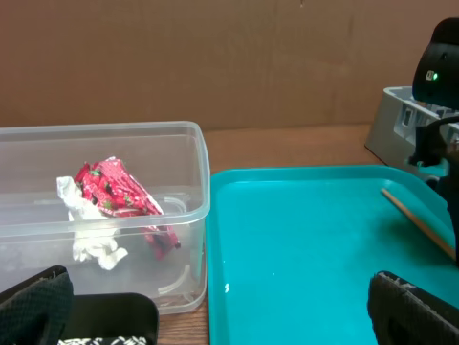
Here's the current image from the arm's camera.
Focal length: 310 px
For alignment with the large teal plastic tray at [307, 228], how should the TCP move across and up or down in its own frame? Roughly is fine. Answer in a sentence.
Move 10 centimeters to the right and 14 centimeters down.
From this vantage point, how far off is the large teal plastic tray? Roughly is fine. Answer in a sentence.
It's 36 centimeters away.
